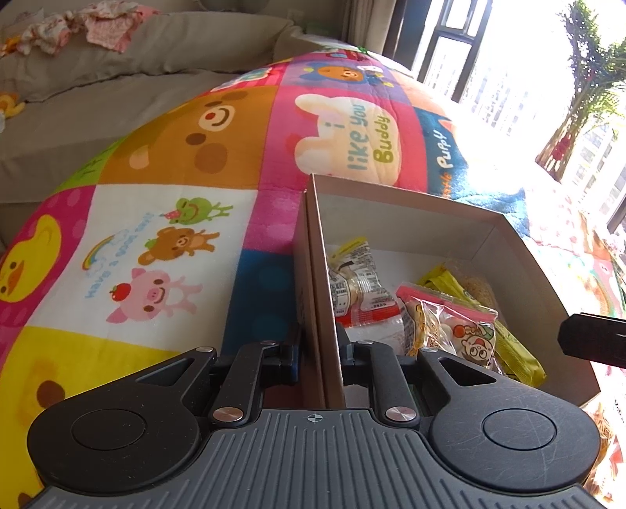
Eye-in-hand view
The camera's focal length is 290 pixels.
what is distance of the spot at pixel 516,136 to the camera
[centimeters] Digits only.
186.3
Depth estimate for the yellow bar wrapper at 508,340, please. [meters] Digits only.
0.169
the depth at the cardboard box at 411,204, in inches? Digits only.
9.0
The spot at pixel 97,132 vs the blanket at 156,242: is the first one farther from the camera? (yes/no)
Yes.
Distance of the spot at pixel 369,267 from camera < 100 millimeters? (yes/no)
No.
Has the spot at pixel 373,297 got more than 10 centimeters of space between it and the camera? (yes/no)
Yes.
